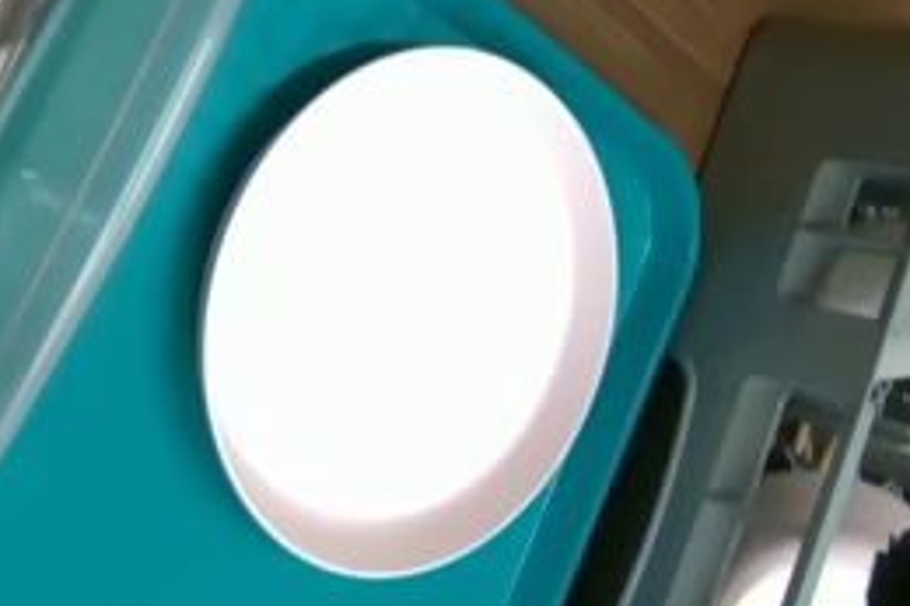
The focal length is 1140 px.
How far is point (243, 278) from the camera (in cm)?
37.2
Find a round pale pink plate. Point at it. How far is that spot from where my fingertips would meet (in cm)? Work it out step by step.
Where the fingertips would meet: at (323, 571), depth ≈ 9.5 cm
Round pale pink plate: at (411, 285), depth ≈ 41.5 cm
Forward = object depth - fingertip depth = 41.5 - 9.5 = 32.0 cm
Right of the fingertips ≈ 2.9 cm
Down from the fingertips ≈ 0.9 cm
Distance = √(forward² + right² + down²) = √(32.0² + 2.9² + 0.9²) = 32.1 cm
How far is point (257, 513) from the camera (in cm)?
36.5
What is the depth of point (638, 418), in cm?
48.4
